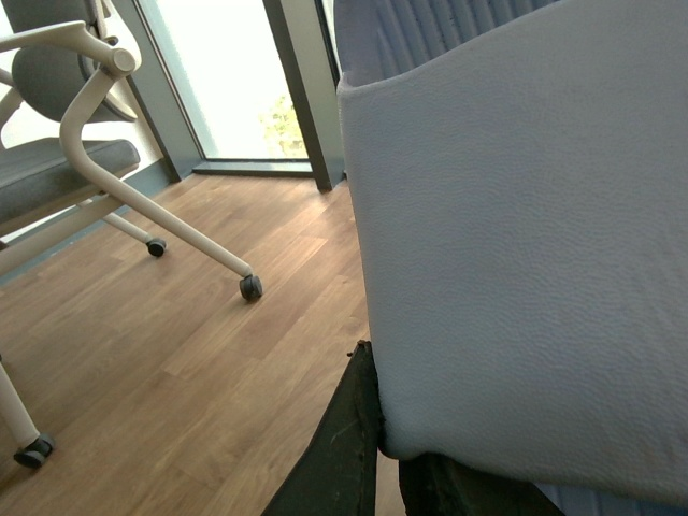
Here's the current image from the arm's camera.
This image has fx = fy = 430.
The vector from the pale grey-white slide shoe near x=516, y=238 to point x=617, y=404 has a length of 2.7 cm.
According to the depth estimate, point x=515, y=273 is 6.6 cm from the camera.
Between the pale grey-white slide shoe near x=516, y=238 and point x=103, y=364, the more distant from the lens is point x=103, y=364.
